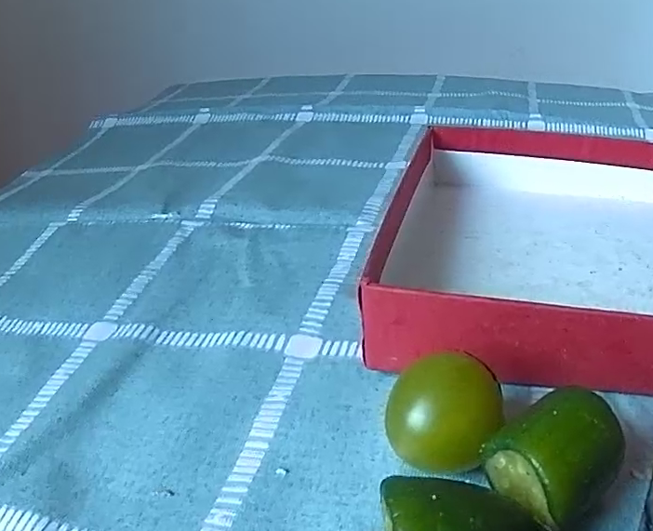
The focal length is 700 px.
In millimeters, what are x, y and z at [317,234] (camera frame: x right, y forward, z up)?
(-5, 344, 15)

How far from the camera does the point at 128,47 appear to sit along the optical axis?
2.789ft

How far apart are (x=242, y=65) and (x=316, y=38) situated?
99 mm

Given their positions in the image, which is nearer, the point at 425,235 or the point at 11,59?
the point at 425,235

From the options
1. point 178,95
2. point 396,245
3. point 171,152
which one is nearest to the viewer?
point 396,245

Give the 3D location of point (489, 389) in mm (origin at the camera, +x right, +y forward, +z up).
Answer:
(44, 183, -33)

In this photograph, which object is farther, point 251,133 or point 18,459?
point 251,133

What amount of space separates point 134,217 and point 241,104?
0.876 feet

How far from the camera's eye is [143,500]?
0.631 ft

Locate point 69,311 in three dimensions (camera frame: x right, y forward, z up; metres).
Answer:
(-0.116, 0.298, -0.016)

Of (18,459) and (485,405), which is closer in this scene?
(485,405)

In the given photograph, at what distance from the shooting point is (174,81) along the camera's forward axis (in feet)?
2.858

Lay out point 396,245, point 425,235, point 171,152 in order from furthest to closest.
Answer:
point 171,152 > point 425,235 > point 396,245

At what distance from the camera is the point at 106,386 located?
9.65 inches

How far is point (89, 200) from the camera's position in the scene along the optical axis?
1.384 ft

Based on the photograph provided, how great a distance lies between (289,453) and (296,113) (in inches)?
15.29

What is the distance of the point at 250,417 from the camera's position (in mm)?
223

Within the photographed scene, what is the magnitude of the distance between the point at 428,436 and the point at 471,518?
4.2 cm

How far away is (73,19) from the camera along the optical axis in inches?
32.59

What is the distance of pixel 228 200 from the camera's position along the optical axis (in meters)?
0.391

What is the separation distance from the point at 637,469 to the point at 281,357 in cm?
13.1

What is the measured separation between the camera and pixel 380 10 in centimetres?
83.4
